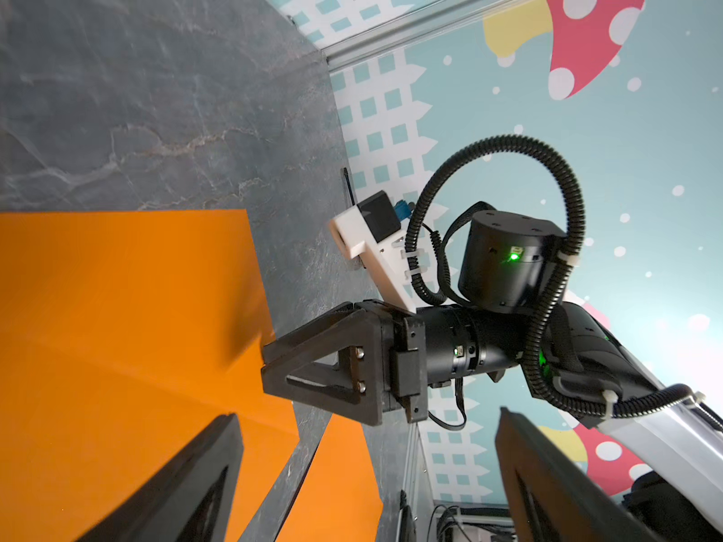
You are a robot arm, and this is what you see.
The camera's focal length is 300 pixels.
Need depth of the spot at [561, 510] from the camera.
6.6 cm.

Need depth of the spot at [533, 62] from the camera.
50.2 cm.

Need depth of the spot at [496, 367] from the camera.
24.5 cm.

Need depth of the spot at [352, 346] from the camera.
20.6 cm.

